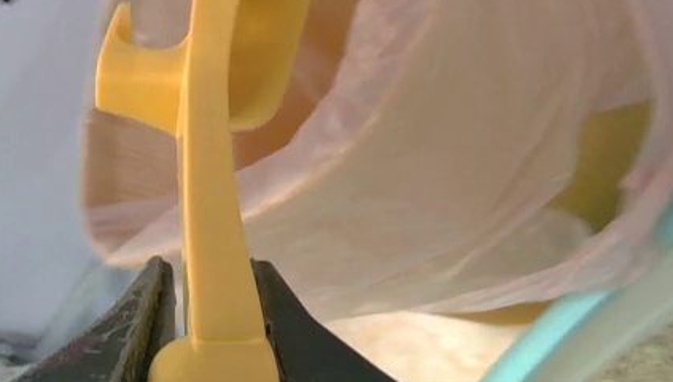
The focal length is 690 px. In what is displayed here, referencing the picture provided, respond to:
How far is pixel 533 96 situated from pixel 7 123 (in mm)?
688

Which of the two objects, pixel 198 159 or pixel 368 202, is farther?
pixel 368 202

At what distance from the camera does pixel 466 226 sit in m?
0.270

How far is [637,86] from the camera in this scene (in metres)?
0.301

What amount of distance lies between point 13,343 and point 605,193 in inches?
36.88

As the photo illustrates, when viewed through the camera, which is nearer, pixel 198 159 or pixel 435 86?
pixel 198 159

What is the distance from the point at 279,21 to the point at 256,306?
0.294 feet

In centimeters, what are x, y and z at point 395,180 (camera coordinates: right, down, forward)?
(1.8, -0.4, 22.9)

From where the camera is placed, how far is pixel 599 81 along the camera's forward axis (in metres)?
0.278

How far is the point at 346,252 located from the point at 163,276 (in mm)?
149

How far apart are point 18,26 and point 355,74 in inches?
23.97

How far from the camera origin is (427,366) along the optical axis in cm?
53.6

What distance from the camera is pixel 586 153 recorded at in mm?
281

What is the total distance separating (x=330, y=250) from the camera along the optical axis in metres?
0.265

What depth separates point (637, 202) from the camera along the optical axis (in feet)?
0.917

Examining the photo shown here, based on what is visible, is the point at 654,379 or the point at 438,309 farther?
the point at 654,379

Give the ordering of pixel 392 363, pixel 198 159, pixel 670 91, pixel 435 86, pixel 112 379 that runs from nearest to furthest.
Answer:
pixel 112 379 < pixel 198 159 < pixel 435 86 < pixel 670 91 < pixel 392 363

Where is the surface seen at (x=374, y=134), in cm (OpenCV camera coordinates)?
(1.1, -1.7, 21.5)

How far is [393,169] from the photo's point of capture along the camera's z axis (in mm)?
224

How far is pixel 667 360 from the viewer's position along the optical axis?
398mm

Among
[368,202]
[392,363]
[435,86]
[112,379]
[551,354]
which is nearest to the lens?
[112,379]

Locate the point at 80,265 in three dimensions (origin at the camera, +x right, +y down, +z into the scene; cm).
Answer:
(-36.7, 10.6, 94.5)

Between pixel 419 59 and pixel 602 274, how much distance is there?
131mm
